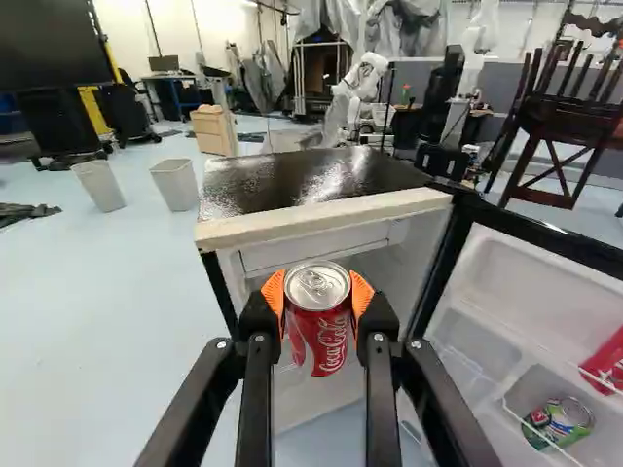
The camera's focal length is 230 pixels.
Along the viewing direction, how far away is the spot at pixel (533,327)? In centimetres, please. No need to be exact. about 37 cm
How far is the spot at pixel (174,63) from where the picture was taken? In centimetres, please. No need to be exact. about 489 cm
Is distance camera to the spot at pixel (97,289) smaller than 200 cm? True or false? true
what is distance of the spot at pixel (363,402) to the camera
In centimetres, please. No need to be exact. about 86 cm
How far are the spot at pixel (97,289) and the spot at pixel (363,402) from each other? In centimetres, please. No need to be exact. about 154 cm
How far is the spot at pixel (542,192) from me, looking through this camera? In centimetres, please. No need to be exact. about 154 cm
